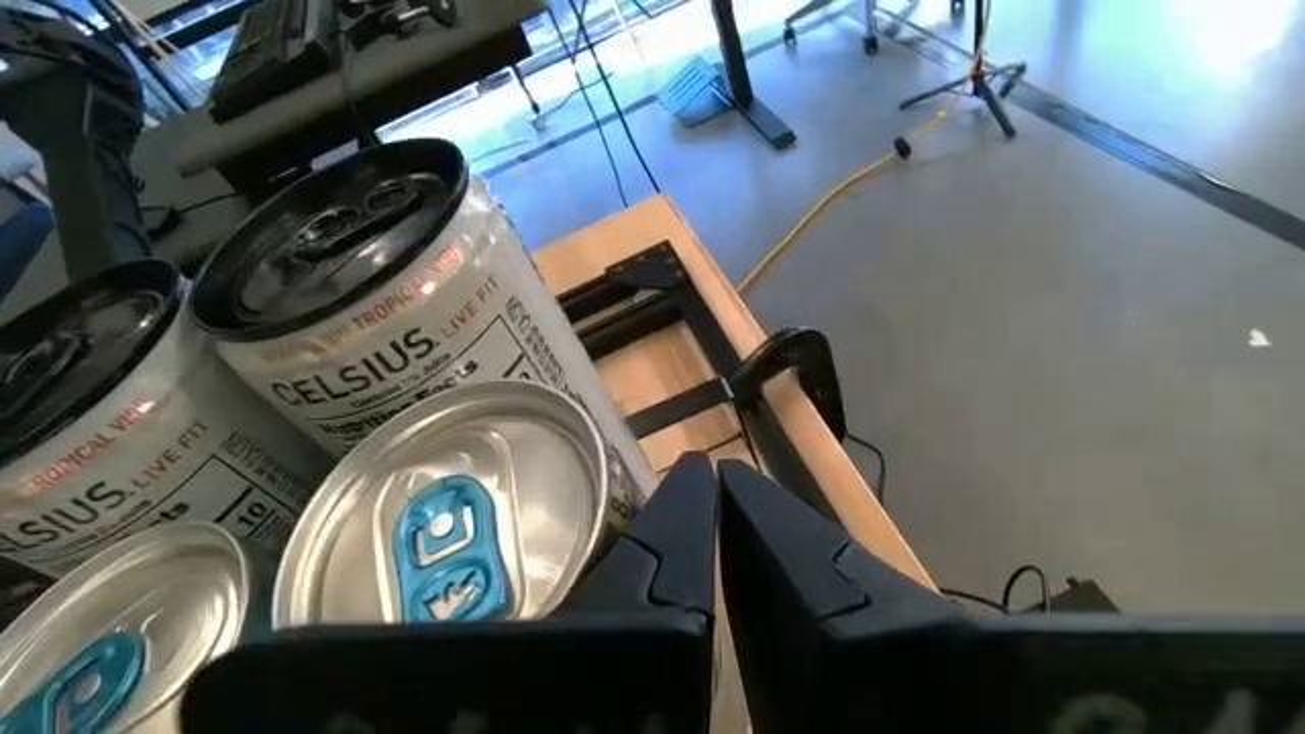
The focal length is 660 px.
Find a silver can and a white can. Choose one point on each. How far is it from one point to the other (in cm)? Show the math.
Silver can: at (160, 602), depth ≈ 10.1 cm
White can: at (374, 298), depth ≈ 10.0 cm
Difference in the image plane ≈ 5.8 cm
Depth difference = 10.1 - 10.0 = 0.1 cm
Total distance = √(difference in the image plane² + depth difference²) = √(5.8² + 0.1²) = 5.8 cm
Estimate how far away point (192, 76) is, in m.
2.54
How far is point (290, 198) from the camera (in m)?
0.13
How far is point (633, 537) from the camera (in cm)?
7.4
